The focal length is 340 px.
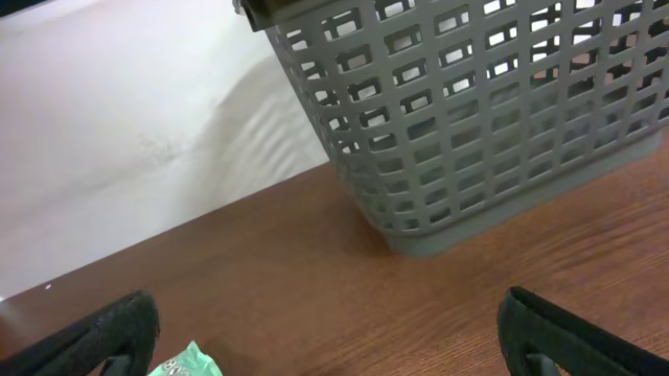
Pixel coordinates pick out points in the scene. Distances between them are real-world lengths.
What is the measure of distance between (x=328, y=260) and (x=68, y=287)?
18.81 inches

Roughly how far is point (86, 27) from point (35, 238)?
0.366 m

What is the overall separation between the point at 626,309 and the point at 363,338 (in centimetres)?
19.5

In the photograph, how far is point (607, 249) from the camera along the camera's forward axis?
284mm

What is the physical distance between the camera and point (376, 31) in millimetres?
213

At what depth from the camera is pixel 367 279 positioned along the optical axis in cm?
34.9

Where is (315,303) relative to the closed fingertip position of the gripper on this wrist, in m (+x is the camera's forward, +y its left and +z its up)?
(0.250, 0.020, -0.083)

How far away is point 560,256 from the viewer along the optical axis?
11.53 inches

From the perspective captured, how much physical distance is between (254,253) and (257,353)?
0.535 ft

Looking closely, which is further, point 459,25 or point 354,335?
point 354,335

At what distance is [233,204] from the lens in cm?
62.1

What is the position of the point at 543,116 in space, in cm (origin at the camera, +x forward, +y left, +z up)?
(28.4, -17.5, 6.1)

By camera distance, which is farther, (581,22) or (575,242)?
(575,242)

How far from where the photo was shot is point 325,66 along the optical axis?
22.9 cm

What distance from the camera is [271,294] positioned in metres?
0.380

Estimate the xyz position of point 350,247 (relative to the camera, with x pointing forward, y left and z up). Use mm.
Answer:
(403, -17, -69)

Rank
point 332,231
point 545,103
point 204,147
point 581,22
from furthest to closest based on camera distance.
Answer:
point 204,147 > point 332,231 > point 545,103 > point 581,22

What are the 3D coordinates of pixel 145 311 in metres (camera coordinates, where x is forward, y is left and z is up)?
(0.089, 0.050, -0.032)

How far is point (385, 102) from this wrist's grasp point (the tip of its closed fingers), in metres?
0.174

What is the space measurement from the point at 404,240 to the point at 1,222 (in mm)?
653

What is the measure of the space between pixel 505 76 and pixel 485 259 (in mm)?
165

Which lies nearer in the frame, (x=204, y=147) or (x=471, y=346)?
(x=471, y=346)

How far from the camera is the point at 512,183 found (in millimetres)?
318

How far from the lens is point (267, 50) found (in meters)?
0.533

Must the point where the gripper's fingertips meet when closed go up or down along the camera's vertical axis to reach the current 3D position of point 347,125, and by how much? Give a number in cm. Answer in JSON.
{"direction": "up", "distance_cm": 8.4}

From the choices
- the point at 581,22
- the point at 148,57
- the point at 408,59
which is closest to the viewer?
the point at 408,59

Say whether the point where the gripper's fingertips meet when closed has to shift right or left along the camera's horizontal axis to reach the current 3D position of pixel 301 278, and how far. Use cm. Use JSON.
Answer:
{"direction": "left", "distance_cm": 3.8}
